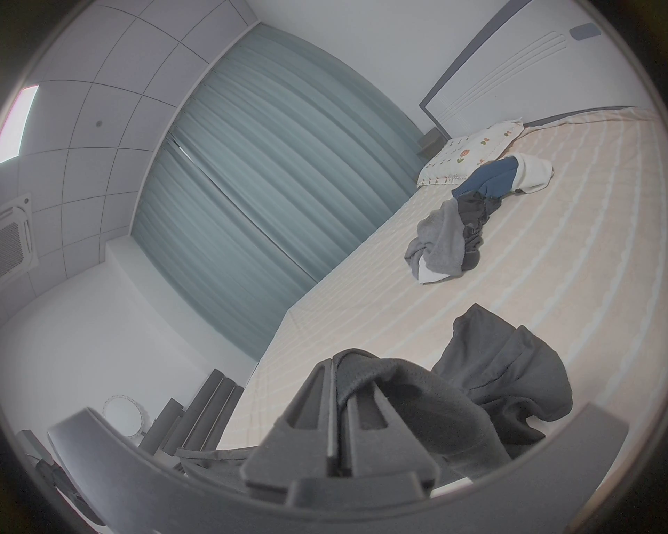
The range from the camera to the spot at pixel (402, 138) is 131.7 cm.
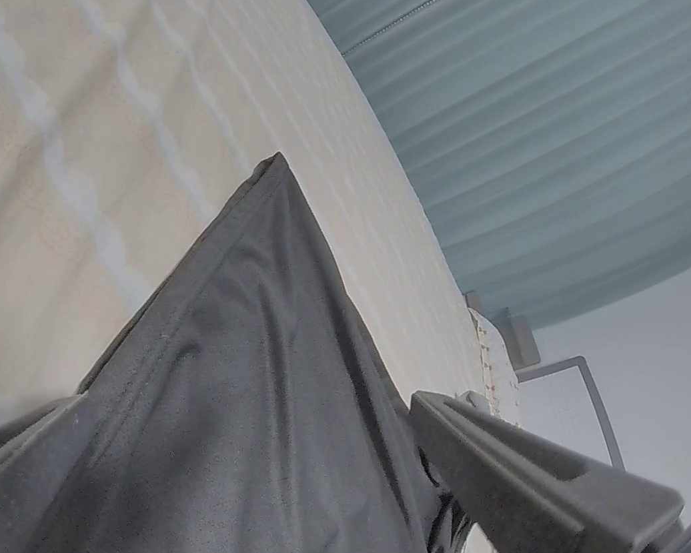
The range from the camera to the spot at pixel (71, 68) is 11.8 cm.
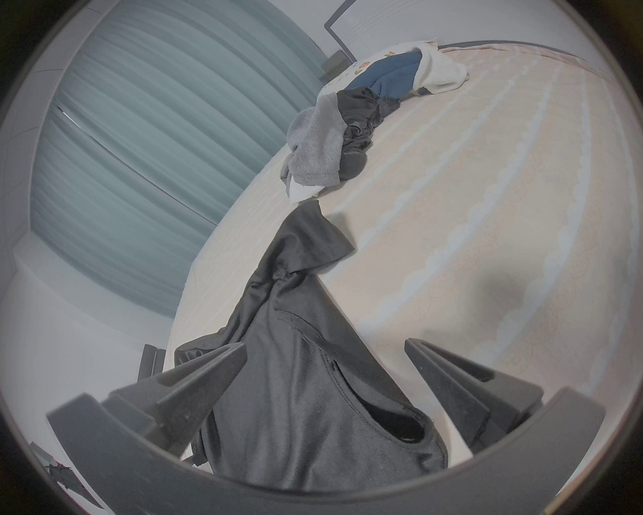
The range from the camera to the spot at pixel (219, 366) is 6.3 cm.
